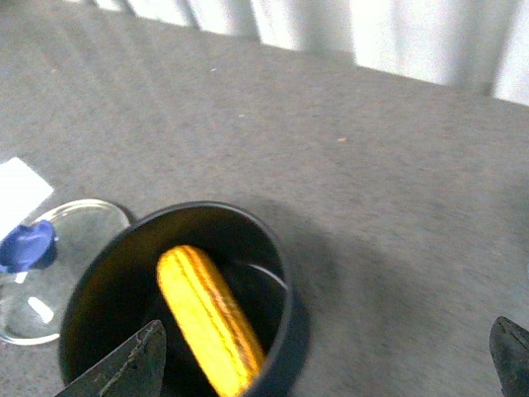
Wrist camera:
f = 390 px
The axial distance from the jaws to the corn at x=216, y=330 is 0.140 meters.
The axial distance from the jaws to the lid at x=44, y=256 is 0.234 meters.
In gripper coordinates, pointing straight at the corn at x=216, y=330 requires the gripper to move down.
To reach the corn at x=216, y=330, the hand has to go left.
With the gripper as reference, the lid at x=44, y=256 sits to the left.
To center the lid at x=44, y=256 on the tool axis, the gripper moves 0.243 meters left and 0.126 meters down.
